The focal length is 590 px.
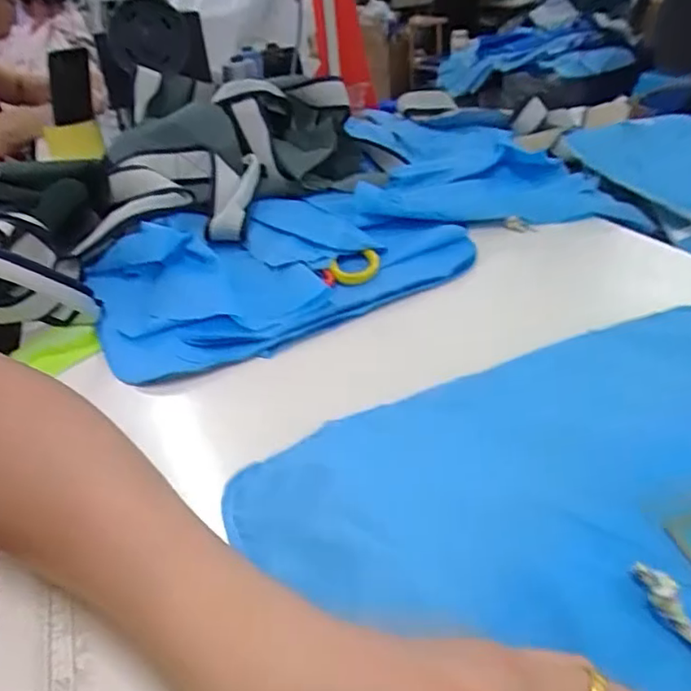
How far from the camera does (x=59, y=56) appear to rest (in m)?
0.876

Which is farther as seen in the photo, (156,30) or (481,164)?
(156,30)

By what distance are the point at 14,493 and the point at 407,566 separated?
0.532 ft

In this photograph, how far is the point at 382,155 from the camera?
0.738m

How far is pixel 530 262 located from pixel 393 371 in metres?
0.161

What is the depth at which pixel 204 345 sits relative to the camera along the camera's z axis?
441 millimetres

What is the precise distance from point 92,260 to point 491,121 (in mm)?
570

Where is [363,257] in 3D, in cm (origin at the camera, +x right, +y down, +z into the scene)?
(1.6, -8.1, 54.8)

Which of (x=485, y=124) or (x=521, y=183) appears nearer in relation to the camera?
(x=521, y=183)

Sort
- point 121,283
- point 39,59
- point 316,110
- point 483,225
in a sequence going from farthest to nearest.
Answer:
point 39,59 → point 316,110 → point 483,225 → point 121,283

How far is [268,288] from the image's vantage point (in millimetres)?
491

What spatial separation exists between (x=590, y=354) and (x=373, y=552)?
190 mm

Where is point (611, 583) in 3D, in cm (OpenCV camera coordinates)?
(10.4, 9.3, 23.3)

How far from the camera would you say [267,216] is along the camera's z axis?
60.2cm

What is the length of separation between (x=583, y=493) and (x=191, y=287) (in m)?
0.350

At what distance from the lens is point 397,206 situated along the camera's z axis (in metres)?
0.596

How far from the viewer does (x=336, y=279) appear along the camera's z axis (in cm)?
50.5

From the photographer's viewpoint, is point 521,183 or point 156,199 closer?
point 156,199

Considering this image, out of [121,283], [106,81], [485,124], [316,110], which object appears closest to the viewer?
[121,283]

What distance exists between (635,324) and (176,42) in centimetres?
71.1

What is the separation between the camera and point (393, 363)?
1.553 feet

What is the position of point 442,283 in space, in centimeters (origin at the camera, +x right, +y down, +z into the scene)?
(8.3, -5.3, 50.9)

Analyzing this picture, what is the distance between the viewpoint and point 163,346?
0.445 metres
